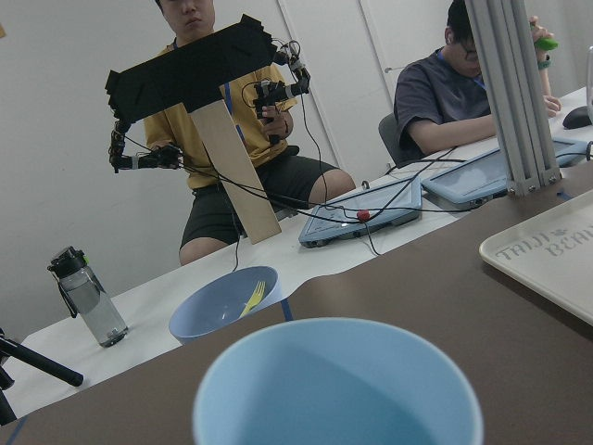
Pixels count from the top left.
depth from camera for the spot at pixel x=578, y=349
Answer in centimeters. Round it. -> Maybe 34 centimeters.
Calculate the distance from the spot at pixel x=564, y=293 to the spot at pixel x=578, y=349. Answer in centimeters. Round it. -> My estimate is 7 centimeters.
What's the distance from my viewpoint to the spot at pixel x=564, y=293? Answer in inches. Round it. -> The depth is 16 inches.
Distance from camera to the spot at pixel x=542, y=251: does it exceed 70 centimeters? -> No
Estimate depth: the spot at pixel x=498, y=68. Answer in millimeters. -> That's 554 millimeters.
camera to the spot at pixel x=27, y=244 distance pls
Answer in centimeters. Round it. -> The depth is 228 centimeters.
